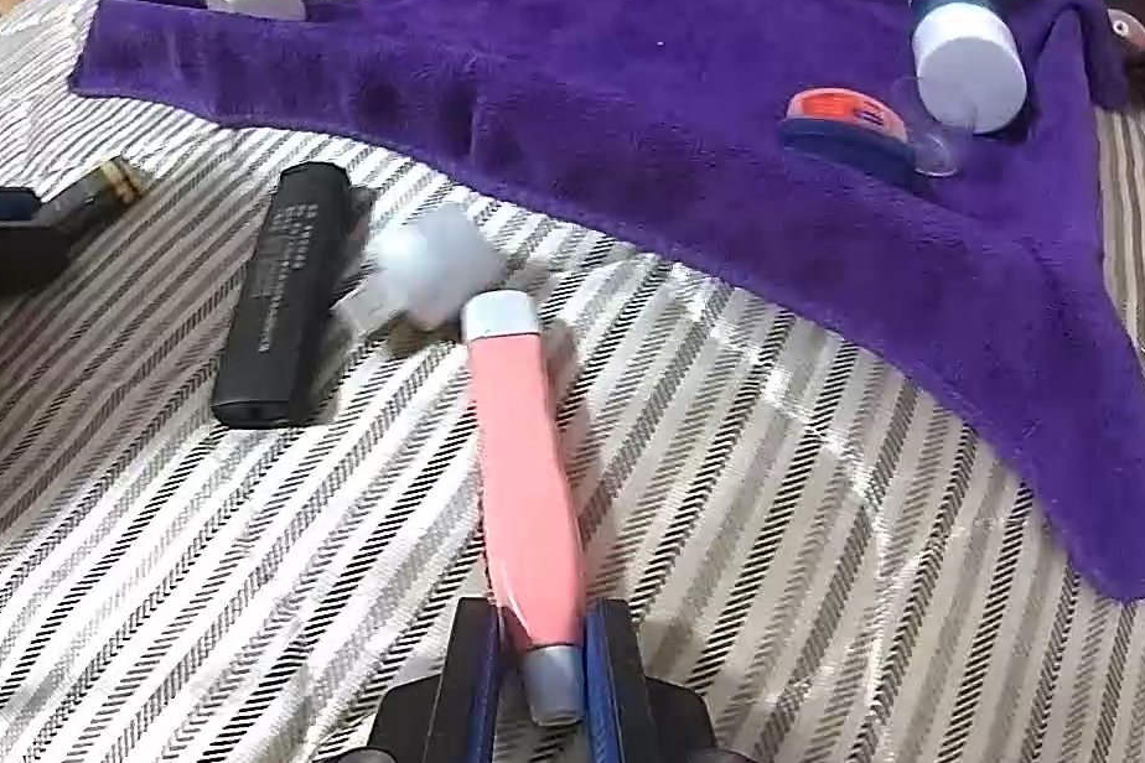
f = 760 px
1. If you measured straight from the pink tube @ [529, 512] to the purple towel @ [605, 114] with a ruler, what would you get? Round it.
9 cm
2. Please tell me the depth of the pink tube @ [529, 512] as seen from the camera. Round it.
13 cm
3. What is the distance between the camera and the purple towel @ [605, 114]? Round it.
15 cm
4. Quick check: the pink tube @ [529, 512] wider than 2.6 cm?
no
